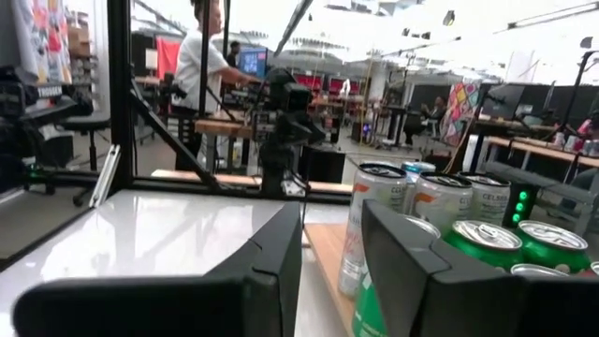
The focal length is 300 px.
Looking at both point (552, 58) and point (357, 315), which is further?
point (552, 58)

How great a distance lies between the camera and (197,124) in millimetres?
2184

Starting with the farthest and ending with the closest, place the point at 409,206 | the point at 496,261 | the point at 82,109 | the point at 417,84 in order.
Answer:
the point at 417,84 → the point at 82,109 → the point at 409,206 → the point at 496,261

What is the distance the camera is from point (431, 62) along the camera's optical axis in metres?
5.473

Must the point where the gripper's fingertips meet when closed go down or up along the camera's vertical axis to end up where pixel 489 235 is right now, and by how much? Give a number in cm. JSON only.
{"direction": "down", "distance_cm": 4.0}

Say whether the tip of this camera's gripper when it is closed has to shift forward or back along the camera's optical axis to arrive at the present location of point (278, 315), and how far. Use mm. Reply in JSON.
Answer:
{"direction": "back", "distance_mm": 38}

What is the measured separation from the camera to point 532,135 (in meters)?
4.622

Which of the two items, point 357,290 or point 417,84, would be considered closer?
point 357,290

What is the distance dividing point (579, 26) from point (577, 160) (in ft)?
8.558

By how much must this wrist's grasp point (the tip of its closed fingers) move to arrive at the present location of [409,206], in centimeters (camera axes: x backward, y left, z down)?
(-22.7, -11.3, 2.3)

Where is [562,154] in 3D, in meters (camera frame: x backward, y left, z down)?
(-3.656, -3.210, -0.172)

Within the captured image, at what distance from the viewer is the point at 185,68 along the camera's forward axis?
244.2cm

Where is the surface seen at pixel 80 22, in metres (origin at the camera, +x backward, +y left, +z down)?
(-3.942, 2.861, -1.920)

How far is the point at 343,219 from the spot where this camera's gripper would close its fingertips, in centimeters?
63.5

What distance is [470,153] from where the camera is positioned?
5.032m

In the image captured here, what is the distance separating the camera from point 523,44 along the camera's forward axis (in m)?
5.128

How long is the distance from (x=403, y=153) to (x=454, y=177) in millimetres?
5346

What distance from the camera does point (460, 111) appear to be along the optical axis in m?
5.163

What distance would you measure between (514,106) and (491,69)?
3.111 feet

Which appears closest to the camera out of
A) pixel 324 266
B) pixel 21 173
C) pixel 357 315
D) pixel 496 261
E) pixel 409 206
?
pixel 496 261

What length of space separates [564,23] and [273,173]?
248.22 inches

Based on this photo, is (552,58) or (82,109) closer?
(82,109)

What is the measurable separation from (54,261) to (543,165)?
5.460 m

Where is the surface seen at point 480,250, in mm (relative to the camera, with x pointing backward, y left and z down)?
(-256, -155, 69)

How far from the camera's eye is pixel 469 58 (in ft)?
17.910

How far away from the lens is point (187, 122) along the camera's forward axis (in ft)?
7.576

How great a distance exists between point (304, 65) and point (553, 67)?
4102 mm
